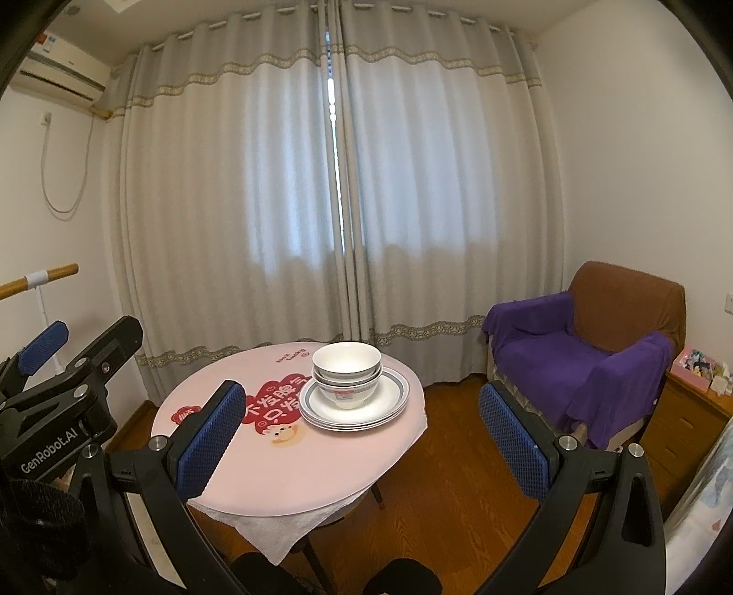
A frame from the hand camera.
- Find the pink tablecloth. Give the pixel, then the depth in centimetres. Write 'NOT_FOUND' for anything that's not in the picture.
- x=293, y=462, 37.5 cm
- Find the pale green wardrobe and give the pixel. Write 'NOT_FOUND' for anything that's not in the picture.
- NOT_FOUND
- Give the pixel coordinates of the bowls. Write 'NOT_FOUND' for anything that's not in the picture.
- x=347, y=373
- Point to the stacked plates, then give the depth in centimetres. Write 'NOT_FOUND' for anything that's not in the picture.
- x=355, y=403, 45.2 cm
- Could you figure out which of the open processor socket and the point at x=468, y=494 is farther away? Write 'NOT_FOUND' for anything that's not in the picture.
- NOT_FOUND
